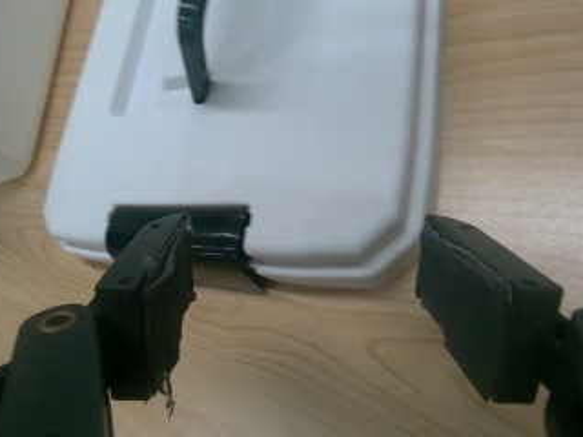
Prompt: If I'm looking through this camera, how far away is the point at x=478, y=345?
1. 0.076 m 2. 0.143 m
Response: 1

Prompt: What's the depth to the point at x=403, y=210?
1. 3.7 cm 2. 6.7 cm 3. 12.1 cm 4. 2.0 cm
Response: 3

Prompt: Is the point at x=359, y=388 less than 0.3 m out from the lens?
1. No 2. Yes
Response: 2

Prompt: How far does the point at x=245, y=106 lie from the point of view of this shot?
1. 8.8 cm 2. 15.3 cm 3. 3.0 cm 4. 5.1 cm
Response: 2

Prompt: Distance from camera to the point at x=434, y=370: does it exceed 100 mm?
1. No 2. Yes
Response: 2

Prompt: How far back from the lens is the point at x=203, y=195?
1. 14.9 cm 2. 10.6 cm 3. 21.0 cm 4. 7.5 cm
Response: 1

